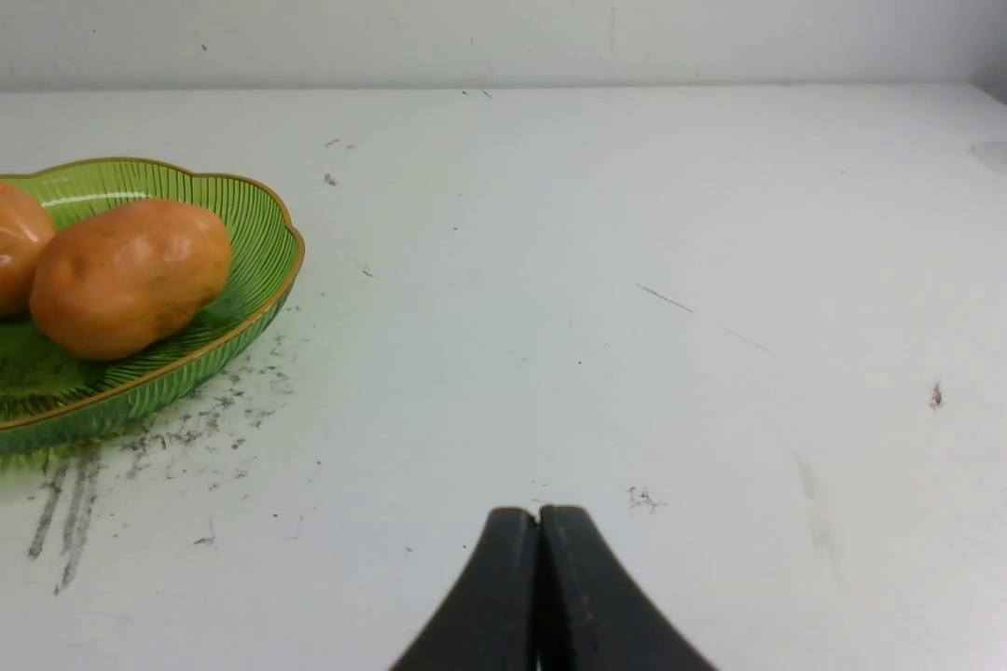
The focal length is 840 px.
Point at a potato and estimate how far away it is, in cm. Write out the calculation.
Location: (133, 268)
Opposite edges: (37, 323), (226, 228)
Size in the image = √((226 − 37)² + (323 − 228)²) = 212 px
Real size ≈ 9.3 cm
Depth = focal length × real size / size in the image = 840 × 9.3 / 212 = 36.8 cm
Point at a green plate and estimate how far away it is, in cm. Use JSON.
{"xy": [1, 397], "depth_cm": 37.4}
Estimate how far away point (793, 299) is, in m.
0.446
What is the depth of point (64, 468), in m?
0.340
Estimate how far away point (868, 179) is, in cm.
57.7
